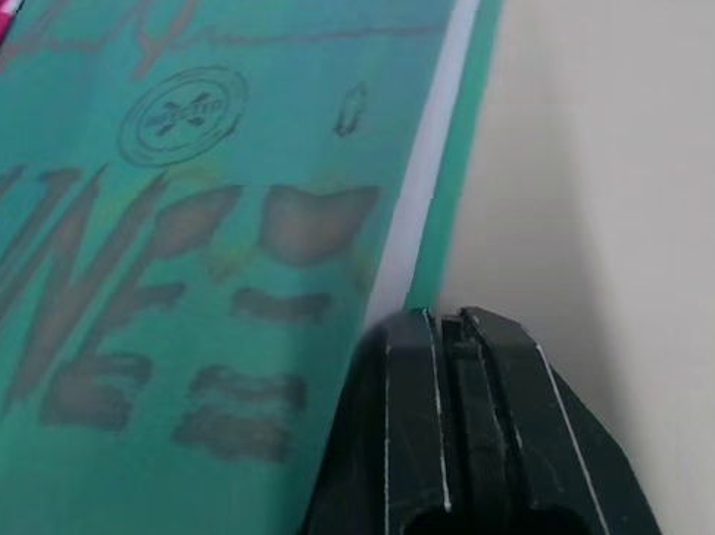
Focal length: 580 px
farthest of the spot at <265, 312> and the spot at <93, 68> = the spot at <93, 68>
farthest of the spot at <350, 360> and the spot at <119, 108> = the spot at <119, 108>
